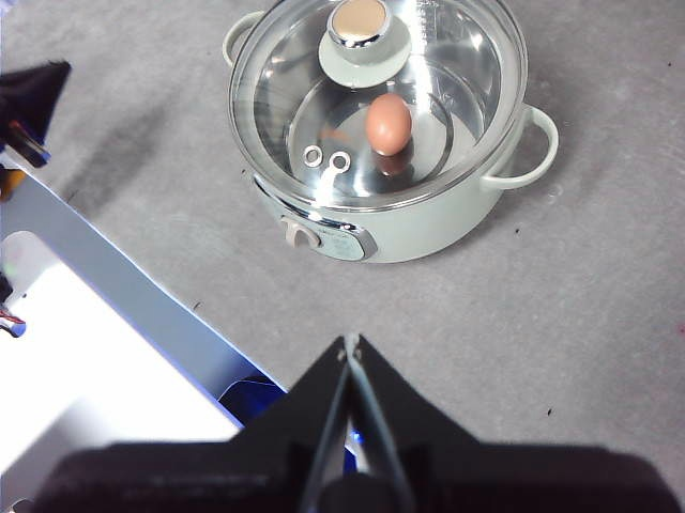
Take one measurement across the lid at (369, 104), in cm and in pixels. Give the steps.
Physical span ≈ 23.5 cm
Opposite edges: (229, 104), (520, 104)
Span in pixels = 520 - 229 = 291 px
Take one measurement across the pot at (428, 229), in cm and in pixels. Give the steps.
Physical span ≈ 25.5 cm
Opposite edges: (232, 131), (558, 131)
Span in pixels = 558 - 232 = 326 px
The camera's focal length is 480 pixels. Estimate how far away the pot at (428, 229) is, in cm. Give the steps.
Distance from the camera = focal length · physical span / span in pixels = 480 · 25.5 / 326 = 37.5 cm
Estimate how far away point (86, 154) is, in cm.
59.0
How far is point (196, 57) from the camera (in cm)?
61.5
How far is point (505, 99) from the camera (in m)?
0.364
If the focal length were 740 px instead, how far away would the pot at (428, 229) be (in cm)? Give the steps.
Distance from the camera = focal length · physical span / span in pixels = 740 · 25.5 / 326 = 57.9 cm
